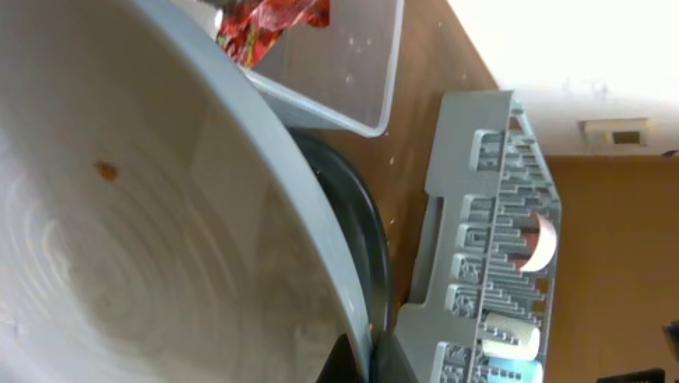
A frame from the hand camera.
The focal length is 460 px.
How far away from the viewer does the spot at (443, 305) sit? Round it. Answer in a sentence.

The spot at (443, 305) sits 55 cm from the camera.

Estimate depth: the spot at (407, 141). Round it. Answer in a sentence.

In this image, the depth of the spot at (407, 141) is roughly 57 cm.

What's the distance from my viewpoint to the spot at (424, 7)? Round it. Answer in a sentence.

The z-distance from the camera to the spot at (424, 7) is 59 cm.

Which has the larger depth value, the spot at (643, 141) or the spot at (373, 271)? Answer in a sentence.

Checking the spot at (643, 141) against the spot at (373, 271), the farther from the camera turns out to be the spot at (643, 141).

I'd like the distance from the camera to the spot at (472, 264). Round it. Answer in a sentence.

The spot at (472, 264) appears at a camera distance of 55 cm.

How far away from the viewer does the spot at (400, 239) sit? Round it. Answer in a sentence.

Measured from the camera, the spot at (400, 239) is 57 cm away.

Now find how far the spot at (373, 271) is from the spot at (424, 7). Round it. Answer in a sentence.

The 3D distance between the spot at (424, 7) and the spot at (373, 271) comes to 35 cm.

